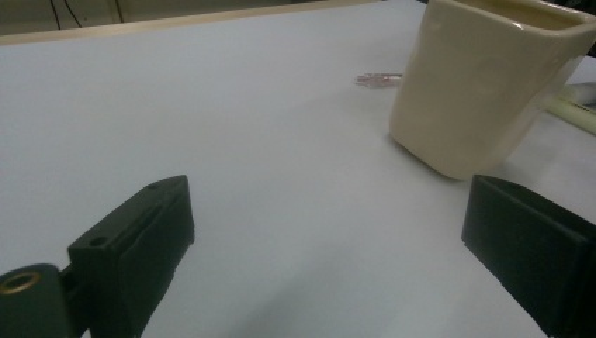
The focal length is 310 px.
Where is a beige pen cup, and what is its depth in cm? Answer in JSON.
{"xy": [502, 48], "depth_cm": 16.0}
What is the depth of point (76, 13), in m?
1.175
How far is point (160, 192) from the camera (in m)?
0.083
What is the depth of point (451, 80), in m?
0.187
